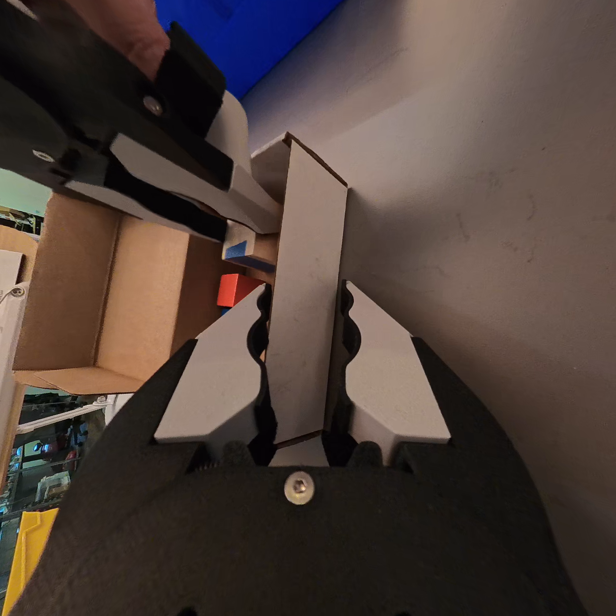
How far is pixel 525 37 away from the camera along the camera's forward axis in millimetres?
111

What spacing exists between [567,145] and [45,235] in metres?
0.334

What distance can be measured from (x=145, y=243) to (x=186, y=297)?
0.235ft

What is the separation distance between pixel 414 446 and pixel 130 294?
243 millimetres

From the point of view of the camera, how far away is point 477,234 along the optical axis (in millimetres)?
112

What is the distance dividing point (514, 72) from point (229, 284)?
0.191 m

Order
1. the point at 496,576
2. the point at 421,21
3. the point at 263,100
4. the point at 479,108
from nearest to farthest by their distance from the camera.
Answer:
the point at 496,576, the point at 479,108, the point at 421,21, the point at 263,100

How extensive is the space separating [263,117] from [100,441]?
0.290 m

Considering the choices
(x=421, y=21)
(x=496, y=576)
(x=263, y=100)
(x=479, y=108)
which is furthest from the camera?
(x=263, y=100)

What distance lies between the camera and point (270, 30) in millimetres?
218

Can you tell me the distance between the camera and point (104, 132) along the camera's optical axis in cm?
8.8

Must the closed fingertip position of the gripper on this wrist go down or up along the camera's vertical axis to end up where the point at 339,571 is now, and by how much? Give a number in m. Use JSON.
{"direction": "down", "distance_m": 0.056}

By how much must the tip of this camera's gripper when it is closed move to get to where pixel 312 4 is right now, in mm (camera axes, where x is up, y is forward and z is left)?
(218, 45, -4)

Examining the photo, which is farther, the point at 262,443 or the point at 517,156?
the point at 262,443

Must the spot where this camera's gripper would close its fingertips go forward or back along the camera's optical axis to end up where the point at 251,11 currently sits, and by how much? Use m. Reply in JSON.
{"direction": "forward", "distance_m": 0.051}

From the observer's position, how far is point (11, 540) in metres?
2.926

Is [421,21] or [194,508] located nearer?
[194,508]

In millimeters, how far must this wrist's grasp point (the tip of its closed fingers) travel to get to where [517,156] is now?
110

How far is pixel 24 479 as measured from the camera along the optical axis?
364.6cm

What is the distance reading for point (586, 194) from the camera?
0.091 m

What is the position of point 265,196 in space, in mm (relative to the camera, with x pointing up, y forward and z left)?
(60, 138, 23)

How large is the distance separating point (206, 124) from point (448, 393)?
13.9 cm

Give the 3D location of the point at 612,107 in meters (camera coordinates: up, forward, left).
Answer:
(0.069, 0.090, -0.106)

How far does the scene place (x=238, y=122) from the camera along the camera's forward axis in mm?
131

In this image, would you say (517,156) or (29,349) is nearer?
(517,156)

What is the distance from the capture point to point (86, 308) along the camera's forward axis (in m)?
0.231

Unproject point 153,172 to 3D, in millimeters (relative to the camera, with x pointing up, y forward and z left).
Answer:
(56, 108, 64)
